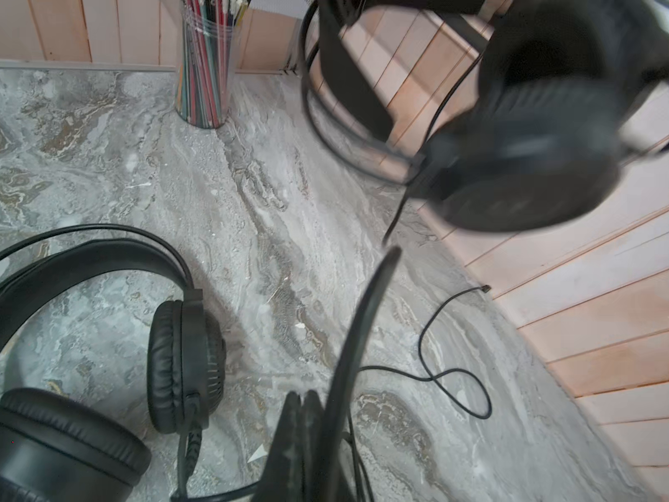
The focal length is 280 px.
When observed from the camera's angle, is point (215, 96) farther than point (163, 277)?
Yes

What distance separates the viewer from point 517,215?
193 millimetres

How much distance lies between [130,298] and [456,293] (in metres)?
0.504

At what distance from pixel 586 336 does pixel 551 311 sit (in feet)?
0.188

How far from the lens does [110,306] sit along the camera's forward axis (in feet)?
0.851

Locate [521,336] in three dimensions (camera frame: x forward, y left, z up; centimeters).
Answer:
(56.4, -33.6, -14.6)

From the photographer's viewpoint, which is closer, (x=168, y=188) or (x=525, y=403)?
(x=168, y=188)

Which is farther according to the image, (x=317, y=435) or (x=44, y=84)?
(x=44, y=84)

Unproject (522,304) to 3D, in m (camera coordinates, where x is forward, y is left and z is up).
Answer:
(0.586, -0.350, -0.095)

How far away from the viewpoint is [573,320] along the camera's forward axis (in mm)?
544

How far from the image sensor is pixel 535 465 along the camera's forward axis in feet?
1.396

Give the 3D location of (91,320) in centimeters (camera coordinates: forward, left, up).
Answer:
(24.6, 23.6, -6.3)

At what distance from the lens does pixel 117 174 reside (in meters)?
0.330

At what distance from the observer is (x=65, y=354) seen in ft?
0.738

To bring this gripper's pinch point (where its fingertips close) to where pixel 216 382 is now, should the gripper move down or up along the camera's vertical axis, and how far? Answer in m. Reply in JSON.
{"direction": "down", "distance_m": 0.046}

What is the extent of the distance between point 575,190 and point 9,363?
42.0cm

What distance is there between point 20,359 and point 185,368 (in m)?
0.166

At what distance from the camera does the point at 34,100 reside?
32.2cm

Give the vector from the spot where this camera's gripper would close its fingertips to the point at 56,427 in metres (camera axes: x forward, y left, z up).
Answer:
(0.047, 0.144, -0.045)

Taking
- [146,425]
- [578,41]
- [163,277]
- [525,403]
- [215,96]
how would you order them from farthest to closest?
[525,403]
[215,96]
[163,277]
[146,425]
[578,41]

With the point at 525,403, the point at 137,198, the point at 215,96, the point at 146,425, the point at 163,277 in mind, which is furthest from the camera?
the point at 525,403

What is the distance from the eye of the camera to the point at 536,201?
0.178 meters

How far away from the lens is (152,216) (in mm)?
327

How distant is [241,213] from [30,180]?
0.787 ft

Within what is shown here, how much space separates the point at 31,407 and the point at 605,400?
2.525ft

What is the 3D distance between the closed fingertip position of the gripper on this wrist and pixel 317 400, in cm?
1.0

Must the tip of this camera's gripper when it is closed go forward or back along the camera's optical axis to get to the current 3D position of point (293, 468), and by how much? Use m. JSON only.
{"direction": "back", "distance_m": 0.032}
